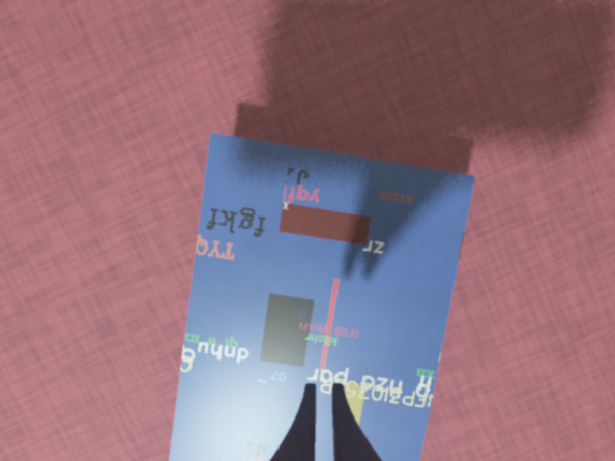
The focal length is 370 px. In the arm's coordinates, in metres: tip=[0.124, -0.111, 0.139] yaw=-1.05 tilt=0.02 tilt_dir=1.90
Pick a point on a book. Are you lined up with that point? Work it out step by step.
Book: at (312, 309)
Where the gripper would land: (325, 343)
Error right in the image ≈ -0.006 m
Error up in the image ≈ 0.017 m
Image right, in the arm's axes = (cos(yaw), sin(yaw)) = (cos(-1.05), sin(-1.05)) = (0.498, -0.867)
Image up, in the arm's axes = (-sin(yaw), cos(yaw)) = (0.867, 0.498)
Move = error right * image right + error up * image up = -0.006 * (0.498, -0.867) + 0.017 * (0.867, 0.498) = (0.012, 0.014) m
Goal = tip + move = (0.124, -0.111) + (0.012, 0.014) = (0.136, -0.097) m
Distance to move = sqrt(0.012^2 + 0.014^2) = 0.018 m
Lined up (within 0.02 m)? 0.018 < 0.02, so yes
